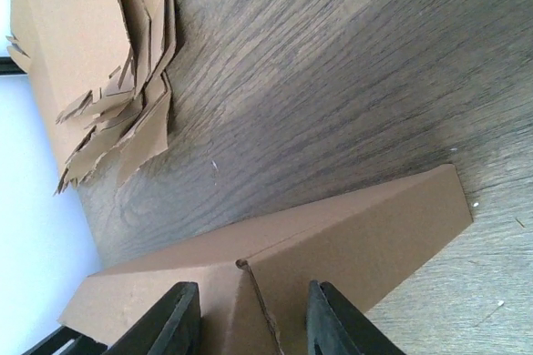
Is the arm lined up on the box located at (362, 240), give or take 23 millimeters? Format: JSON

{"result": false}

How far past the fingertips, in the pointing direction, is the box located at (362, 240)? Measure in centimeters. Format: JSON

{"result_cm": 2.9}

